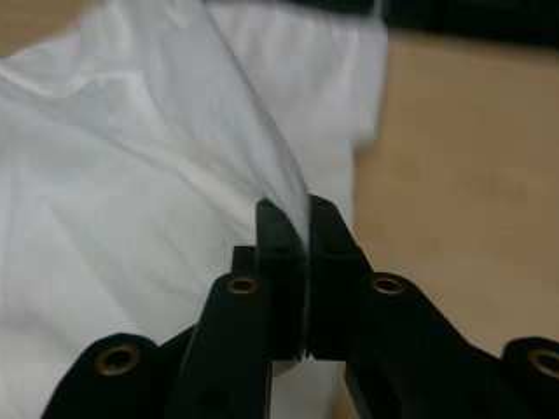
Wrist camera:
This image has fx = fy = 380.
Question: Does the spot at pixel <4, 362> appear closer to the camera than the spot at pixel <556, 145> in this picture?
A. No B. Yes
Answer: B

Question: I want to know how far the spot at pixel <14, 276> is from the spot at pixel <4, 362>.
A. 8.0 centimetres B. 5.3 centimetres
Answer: B

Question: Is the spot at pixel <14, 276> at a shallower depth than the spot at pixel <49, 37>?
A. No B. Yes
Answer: B

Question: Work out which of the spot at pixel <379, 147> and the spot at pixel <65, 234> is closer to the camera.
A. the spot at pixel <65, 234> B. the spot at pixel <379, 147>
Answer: A

